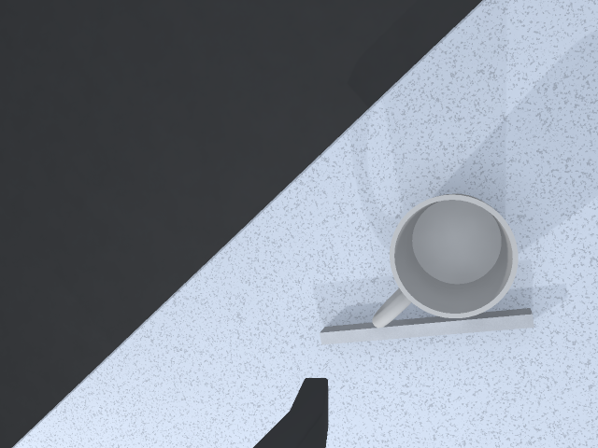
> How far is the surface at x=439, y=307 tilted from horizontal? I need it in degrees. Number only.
85
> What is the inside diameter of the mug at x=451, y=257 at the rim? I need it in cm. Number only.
7
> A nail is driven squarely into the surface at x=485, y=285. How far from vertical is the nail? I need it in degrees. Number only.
86
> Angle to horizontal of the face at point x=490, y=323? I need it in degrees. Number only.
1
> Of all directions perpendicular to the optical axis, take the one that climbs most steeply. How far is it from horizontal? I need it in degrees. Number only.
21
